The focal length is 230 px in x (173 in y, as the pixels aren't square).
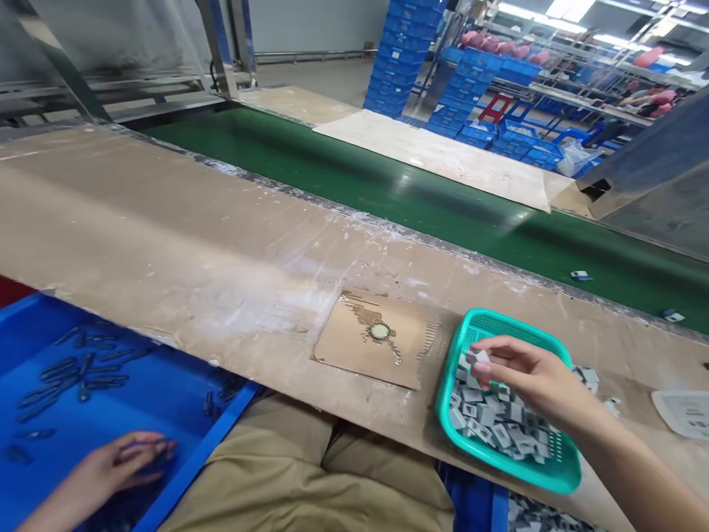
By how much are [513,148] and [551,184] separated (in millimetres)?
2520

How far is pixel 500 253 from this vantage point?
523mm

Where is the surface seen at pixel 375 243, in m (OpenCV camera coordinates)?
(0.040, -0.059, 0.464)

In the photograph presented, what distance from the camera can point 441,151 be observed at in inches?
33.50

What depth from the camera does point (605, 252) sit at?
623mm

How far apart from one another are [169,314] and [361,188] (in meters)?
0.511

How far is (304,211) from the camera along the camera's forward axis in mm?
484

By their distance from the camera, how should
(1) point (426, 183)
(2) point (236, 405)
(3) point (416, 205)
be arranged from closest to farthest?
1. (2) point (236, 405)
2. (3) point (416, 205)
3. (1) point (426, 183)

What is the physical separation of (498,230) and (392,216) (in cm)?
28.0

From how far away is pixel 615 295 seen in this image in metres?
0.522

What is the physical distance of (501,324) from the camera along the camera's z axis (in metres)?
0.342

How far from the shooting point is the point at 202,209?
431 mm

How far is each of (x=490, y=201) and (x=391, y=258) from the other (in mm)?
460

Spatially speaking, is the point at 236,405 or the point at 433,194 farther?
the point at 433,194

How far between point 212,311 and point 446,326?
0.346m

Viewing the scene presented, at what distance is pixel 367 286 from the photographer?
0.394 meters

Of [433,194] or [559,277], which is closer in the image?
[559,277]

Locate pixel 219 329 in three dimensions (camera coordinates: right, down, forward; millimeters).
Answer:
(-178, 110, 307)

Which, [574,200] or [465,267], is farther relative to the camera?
[574,200]

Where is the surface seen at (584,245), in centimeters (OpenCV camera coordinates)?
(61.0, -7.2, 62.4)

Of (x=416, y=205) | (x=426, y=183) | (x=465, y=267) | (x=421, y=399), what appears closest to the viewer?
(x=421, y=399)

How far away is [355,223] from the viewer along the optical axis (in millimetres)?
490

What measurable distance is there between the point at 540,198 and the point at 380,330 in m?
0.831
